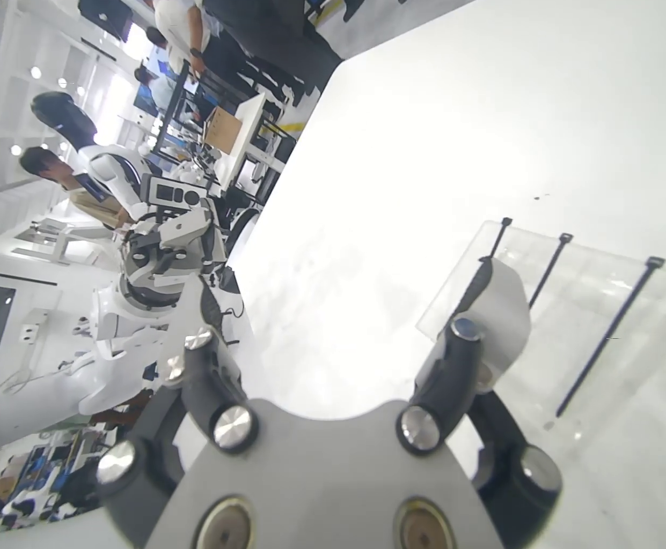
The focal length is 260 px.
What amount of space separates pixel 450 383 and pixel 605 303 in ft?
0.484

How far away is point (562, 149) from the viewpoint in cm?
17.1

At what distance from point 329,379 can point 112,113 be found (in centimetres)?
502.8

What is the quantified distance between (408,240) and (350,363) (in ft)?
0.485

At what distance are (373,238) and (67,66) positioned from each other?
5249 millimetres

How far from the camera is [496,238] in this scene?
0.192 m

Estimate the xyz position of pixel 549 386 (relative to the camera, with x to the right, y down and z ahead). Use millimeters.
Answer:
(135, 69, 151)

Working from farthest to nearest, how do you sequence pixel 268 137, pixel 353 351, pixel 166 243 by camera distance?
pixel 268 137 → pixel 353 351 → pixel 166 243

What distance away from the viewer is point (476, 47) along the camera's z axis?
24.9 cm

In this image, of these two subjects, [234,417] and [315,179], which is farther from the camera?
[315,179]

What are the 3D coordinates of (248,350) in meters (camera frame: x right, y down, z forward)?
(-0.723, 0.665, 2.173)

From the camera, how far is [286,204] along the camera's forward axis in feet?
1.705

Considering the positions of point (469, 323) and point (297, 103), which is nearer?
point (469, 323)

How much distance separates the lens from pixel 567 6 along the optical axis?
0.615 ft

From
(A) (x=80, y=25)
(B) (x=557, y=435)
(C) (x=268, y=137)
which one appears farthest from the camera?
(A) (x=80, y=25)

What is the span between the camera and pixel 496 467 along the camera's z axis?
0.067 m

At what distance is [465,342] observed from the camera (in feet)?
0.244

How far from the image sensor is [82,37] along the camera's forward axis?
2883 millimetres

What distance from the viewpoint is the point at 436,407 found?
6.4cm

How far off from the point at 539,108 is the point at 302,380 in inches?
14.61

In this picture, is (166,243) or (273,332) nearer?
(166,243)

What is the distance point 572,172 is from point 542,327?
11.2cm

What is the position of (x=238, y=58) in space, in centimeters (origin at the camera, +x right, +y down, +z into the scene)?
(-87.9, -203.3, 216.9)
